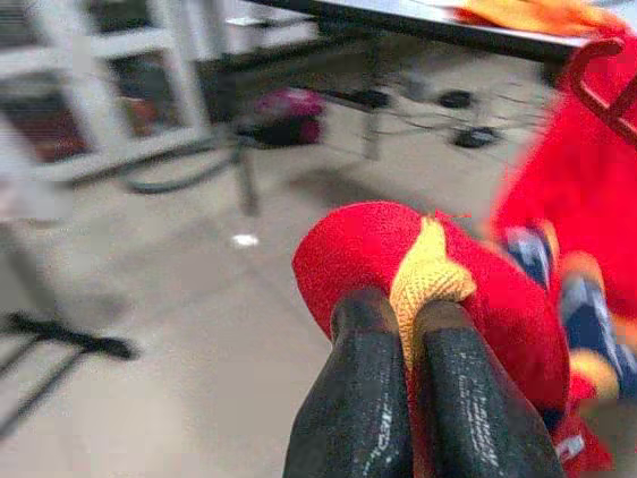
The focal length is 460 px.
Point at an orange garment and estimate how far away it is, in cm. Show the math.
Position in the image: (562, 17)
Edge pixels: (461, 18), (618, 18)
Span in the image = 618 − 461 = 157 px
True span ≈ 19.8 cm
Depth = focal length × true span / span in the image = 460 × 19.8 / 157 = 58.0 cm
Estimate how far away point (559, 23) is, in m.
0.561
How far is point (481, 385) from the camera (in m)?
0.064
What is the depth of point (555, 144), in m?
0.494
